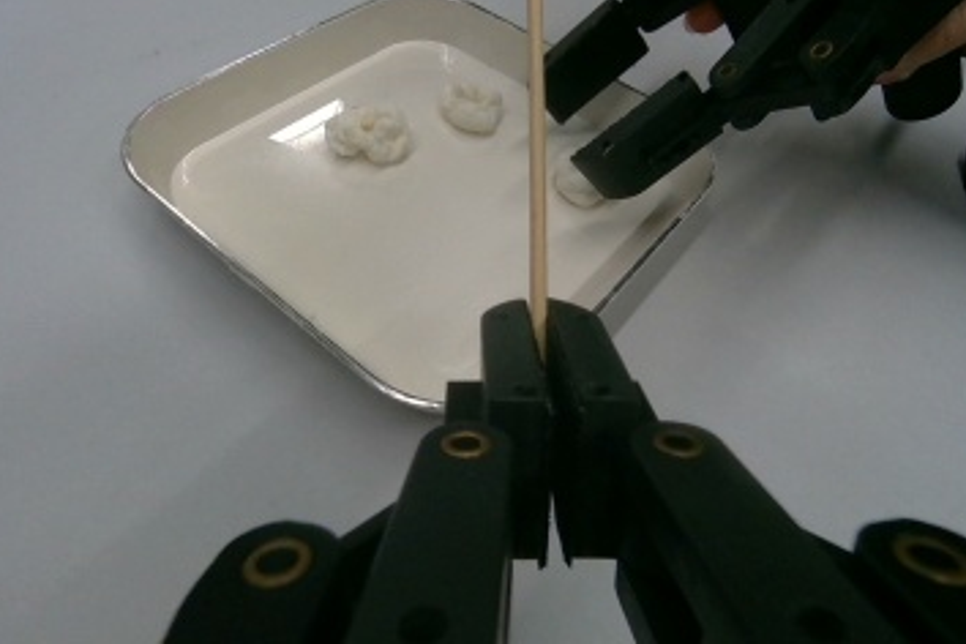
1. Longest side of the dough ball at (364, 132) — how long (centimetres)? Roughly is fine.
Maybe 3 cm.
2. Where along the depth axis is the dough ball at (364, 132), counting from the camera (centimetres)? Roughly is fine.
Maybe 20 cm.
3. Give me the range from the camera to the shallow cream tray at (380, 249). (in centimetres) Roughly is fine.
Roughly 18 cm from the viewpoint.
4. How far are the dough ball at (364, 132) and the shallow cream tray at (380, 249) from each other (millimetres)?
Around 45 mm, point to point.
